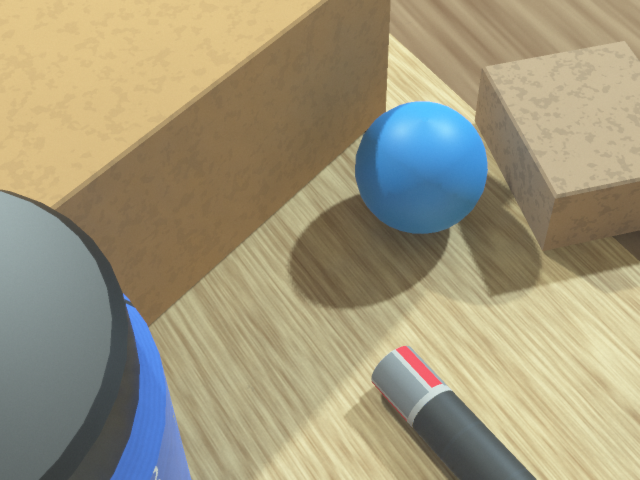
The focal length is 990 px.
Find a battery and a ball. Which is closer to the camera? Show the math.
Battery: at (444, 419), depth ≈ 25.0 cm
Ball: at (421, 167), depth ≈ 27.9 cm
Compare the depths: 25.0 < 27.9
Closer to the camera: battery
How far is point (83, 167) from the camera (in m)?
0.24
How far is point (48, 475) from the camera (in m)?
0.13
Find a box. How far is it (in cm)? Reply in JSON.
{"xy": [567, 140], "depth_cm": 29.8}
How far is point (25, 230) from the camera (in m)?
0.15
